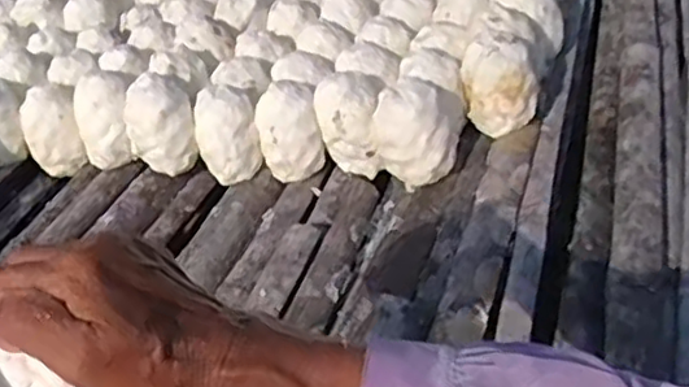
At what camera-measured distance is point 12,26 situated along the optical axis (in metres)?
1.039

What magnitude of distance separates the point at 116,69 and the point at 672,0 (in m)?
0.730

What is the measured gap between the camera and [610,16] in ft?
3.531

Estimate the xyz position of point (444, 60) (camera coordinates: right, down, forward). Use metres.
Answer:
(0.110, -0.148, 0.878)

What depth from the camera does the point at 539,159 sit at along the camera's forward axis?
847mm

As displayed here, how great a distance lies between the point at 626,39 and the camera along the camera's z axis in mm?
1012

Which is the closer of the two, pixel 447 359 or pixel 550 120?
pixel 447 359

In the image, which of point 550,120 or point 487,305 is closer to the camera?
point 487,305

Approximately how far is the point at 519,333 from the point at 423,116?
0.256m

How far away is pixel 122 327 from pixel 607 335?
1.498ft

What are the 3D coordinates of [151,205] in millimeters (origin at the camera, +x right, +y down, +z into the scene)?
(-220, 14, 878)

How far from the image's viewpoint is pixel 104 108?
895 millimetres

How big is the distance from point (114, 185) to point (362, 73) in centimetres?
31.7

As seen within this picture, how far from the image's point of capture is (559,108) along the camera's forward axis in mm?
924

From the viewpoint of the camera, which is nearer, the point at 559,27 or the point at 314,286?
the point at 314,286

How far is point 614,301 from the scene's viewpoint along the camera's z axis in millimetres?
678

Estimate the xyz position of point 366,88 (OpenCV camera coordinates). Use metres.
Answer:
(0.024, -0.117, 0.875)

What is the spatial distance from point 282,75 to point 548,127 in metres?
0.307

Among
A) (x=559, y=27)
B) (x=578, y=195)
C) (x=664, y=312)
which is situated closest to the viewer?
(x=664, y=312)

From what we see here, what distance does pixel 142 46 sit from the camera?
3.223 feet

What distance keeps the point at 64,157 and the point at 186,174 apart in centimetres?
16.1

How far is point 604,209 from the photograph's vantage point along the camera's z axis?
2.607 ft

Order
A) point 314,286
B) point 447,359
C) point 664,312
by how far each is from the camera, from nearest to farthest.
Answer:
point 447,359 < point 664,312 < point 314,286
